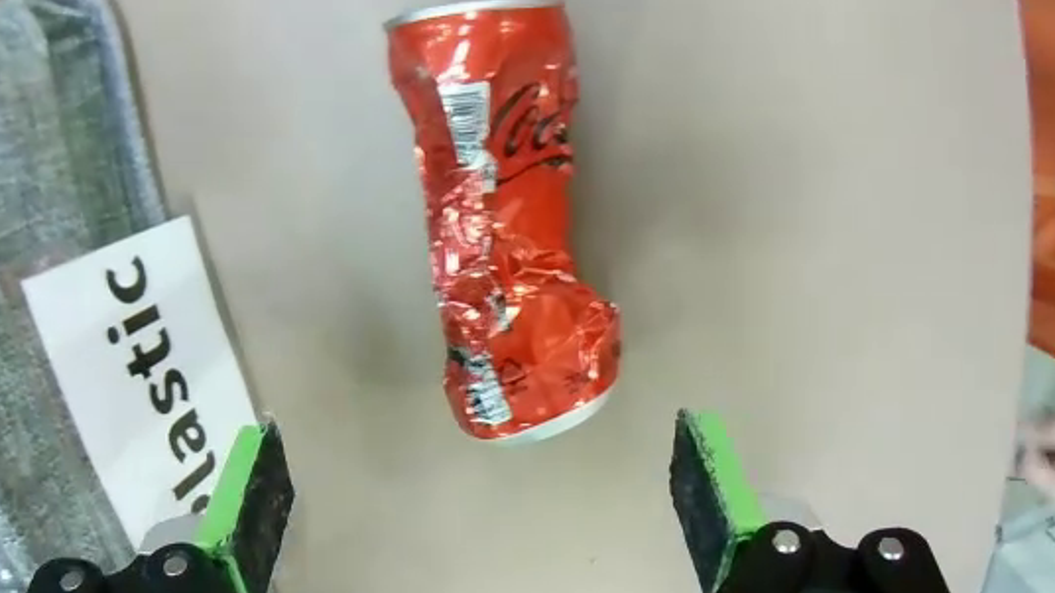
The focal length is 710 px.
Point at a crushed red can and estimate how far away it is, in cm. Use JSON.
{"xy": [483, 69], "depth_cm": 17.0}
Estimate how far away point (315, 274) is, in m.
0.235
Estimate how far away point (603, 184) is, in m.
0.224
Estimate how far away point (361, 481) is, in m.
0.253
